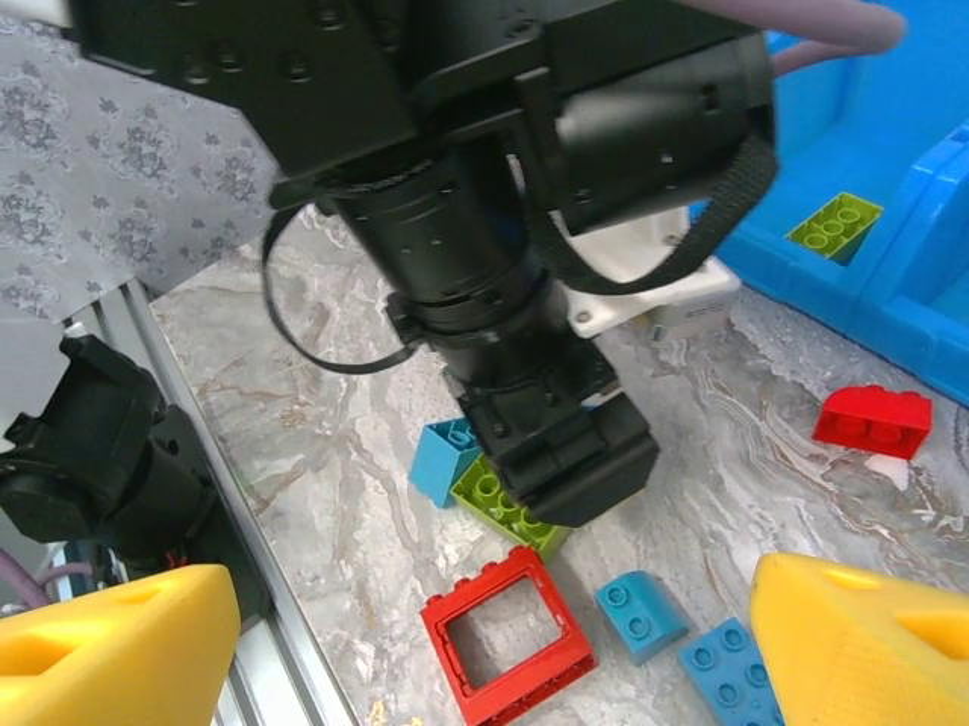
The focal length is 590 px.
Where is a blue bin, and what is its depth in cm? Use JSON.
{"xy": [872, 127], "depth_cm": 46.2}
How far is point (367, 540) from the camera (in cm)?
35.3
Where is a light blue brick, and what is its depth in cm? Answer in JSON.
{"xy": [647, 620], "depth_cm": 26.3}
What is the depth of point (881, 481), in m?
0.30
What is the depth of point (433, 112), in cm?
14.6
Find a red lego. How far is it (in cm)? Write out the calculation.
Pixel: (563, 661)
Endpoints: (445, 673), (565, 603)
Apparent span = √((565 - 445)² + (673 - 603)²) = 139 px
Real span ≈ 6.3 cm
Depth = focal length × real span / apparent span = 590 × 6.3 / 139 = 26.7 cm
